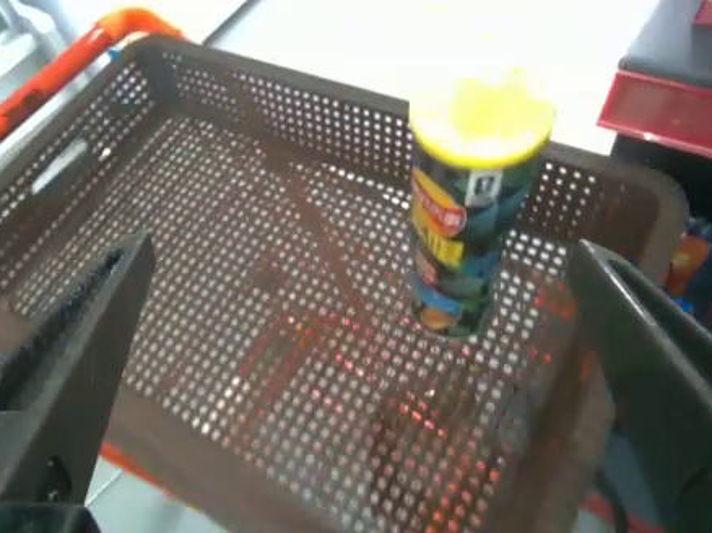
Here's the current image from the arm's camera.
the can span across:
62 millimeters
